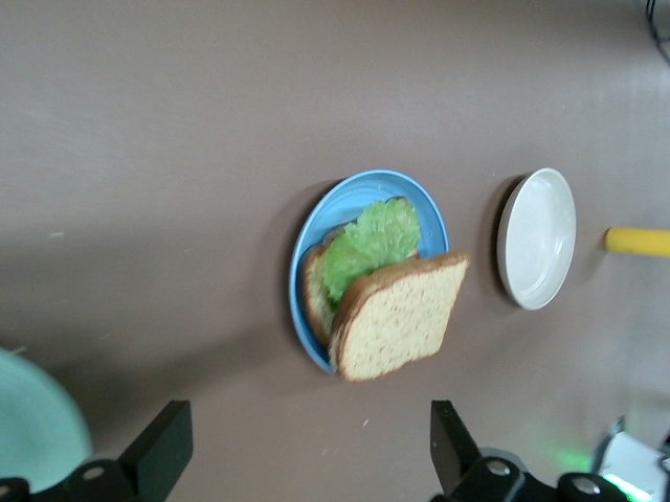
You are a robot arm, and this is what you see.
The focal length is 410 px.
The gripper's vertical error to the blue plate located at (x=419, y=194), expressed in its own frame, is 4.0 inches up.
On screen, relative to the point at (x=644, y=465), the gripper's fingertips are higher.
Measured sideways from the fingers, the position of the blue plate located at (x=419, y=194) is 3.6 inches right.
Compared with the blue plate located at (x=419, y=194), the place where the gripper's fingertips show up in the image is lower.
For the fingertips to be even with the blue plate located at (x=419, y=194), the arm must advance 10.1 inches.
